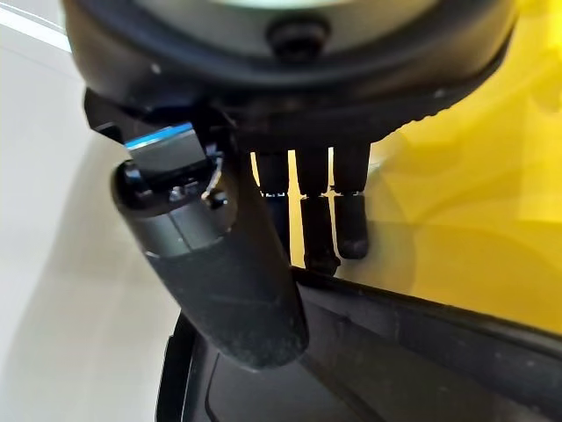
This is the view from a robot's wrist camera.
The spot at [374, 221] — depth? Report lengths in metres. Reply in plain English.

Along the camera's viewing axis, the spot at [374, 221] is 0.141 m out.

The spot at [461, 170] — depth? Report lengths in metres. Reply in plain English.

Along the camera's viewing axis, the spot at [461, 170] is 0.106 m out.

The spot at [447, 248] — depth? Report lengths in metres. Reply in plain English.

Along the camera's viewing axis, the spot at [447, 248] is 0.104 m out.

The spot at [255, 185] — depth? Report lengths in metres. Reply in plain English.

Along the camera's viewing axis, the spot at [255, 185] is 0.063 m out.

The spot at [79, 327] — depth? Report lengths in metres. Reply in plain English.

Along the camera's viewing axis, the spot at [79, 327] is 0.443 m out.

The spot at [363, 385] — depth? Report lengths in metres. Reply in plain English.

Along the camera's viewing axis, the spot at [363, 385] is 0.076 m out.

